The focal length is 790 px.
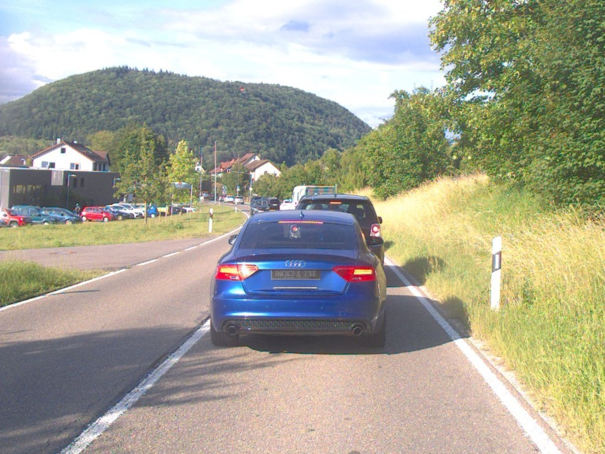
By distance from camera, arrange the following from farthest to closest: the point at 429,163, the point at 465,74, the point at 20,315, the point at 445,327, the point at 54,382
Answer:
the point at 429,163 → the point at 465,74 → the point at 20,315 → the point at 445,327 → the point at 54,382

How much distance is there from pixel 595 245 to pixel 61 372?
8668 millimetres

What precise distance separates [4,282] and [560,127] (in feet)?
39.8

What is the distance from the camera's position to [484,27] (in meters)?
24.2

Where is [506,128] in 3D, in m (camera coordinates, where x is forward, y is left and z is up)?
(25.00, -6.57, 3.02)

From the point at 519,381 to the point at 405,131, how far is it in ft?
171

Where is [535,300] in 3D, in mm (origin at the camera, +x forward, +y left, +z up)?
(10959, -3279, -1000)

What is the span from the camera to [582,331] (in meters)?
7.84

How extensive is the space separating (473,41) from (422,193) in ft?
81.4

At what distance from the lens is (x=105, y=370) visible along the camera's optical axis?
726cm

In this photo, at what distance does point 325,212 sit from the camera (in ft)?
29.1

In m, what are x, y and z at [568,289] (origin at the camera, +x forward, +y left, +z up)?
(10.53, -3.61, -0.81)

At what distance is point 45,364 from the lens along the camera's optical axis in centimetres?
745

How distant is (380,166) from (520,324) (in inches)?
2206

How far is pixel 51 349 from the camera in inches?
323

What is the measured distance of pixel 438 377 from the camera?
692 centimetres

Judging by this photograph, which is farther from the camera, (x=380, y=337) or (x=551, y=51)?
(x=551, y=51)

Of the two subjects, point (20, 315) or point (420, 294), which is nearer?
point (20, 315)

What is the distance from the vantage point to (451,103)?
27360 mm

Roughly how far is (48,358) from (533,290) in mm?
6832

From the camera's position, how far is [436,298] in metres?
12.9

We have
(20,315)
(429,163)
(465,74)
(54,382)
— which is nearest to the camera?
(54,382)

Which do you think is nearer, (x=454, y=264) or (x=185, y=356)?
(x=185, y=356)
